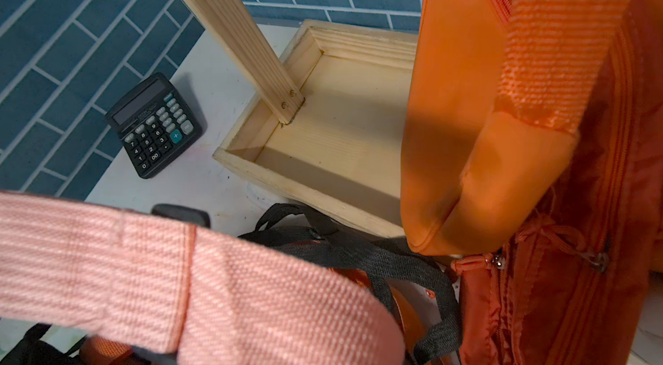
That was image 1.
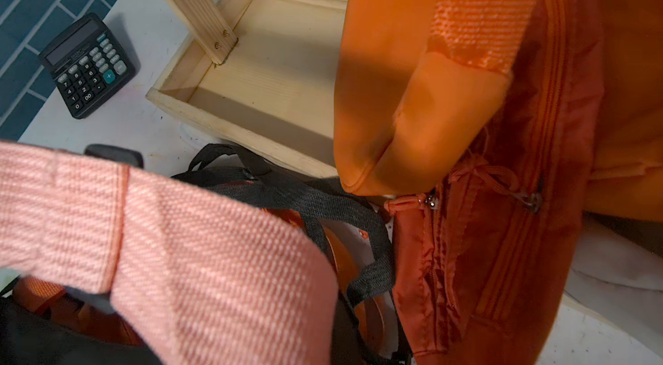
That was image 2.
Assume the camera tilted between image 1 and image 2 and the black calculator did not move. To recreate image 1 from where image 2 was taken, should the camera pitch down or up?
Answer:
up
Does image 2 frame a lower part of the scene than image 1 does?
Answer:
yes
